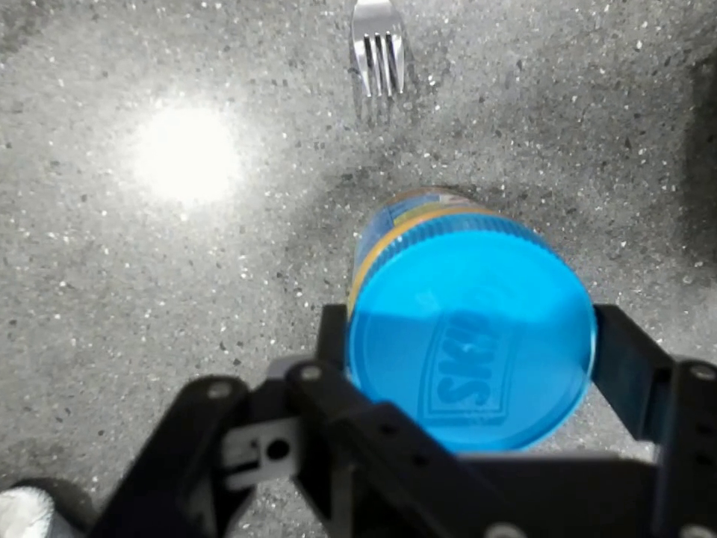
### How far from the camera would you say the blue lid at (x=473, y=313) is?
(1) 91 mm (2) 54 mm (3) 152 mm
(3)

### Range to the spot at (x=307, y=434)?
(1) 116 mm (2) 82 mm
(1)

### How far back is the spot at (x=432, y=103) relative to the spot at (x=511, y=403), as seen by the camera?
(1) 51 mm (2) 107 mm
(2)

